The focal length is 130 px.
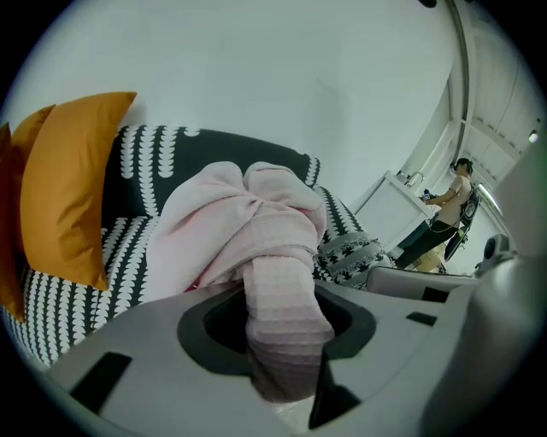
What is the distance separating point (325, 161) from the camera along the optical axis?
23.68 inches

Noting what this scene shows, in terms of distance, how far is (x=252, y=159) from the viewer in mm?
419

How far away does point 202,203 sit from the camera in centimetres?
10.3

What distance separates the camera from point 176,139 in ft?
0.959

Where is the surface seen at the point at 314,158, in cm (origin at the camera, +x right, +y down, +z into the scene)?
(18.2, -26.2, 53.7)

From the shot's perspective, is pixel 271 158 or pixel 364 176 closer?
pixel 271 158

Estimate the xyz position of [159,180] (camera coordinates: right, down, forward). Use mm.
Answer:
(-355, -113, 319)

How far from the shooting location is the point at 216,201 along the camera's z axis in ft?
0.340

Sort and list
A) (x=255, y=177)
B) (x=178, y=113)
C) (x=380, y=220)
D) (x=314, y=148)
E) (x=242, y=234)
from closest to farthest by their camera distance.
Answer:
(x=242, y=234), (x=255, y=177), (x=178, y=113), (x=314, y=148), (x=380, y=220)

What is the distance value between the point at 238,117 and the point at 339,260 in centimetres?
59.6

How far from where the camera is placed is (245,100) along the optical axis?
32.8cm

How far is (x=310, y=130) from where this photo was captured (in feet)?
1.523

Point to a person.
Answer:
(449, 214)

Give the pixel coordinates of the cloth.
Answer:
(278,291)

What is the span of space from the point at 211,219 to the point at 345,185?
35.32 inches

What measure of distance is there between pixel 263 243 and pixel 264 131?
1.543ft

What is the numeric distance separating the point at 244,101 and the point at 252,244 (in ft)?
1.528

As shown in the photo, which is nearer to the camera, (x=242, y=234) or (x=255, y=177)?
(x=242, y=234)

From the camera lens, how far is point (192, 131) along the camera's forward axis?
31.4 centimetres
